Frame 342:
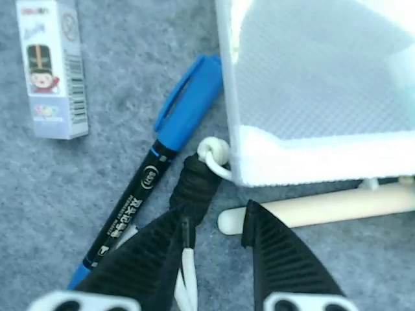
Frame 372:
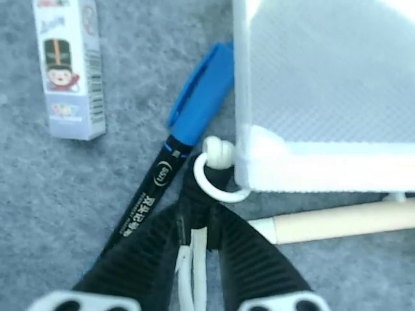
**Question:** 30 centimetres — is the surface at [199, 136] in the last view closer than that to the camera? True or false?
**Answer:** True.

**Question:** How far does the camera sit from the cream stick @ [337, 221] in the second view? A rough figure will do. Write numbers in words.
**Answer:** Twelve centimetres.

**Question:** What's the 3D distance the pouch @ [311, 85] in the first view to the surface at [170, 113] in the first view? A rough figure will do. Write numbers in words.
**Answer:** Six centimetres.

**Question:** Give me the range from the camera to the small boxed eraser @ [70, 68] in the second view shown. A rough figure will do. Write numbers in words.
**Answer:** Ten centimetres.

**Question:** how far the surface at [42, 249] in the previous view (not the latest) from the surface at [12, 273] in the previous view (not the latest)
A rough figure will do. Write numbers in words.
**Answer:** Three centimetres.

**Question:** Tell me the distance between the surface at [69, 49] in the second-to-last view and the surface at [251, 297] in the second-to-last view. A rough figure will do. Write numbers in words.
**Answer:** Fourteen centimetres.

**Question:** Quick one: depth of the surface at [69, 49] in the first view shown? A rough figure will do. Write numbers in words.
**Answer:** Twelve centimetres.

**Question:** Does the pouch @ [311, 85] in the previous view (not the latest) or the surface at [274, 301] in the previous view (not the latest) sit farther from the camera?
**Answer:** The pouch @ [311, 85] in the previous view (not the latest).

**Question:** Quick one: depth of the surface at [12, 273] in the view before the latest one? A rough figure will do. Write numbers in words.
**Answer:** Sixteen centimetres.

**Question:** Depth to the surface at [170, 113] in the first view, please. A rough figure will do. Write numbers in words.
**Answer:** Twelve centimetres.

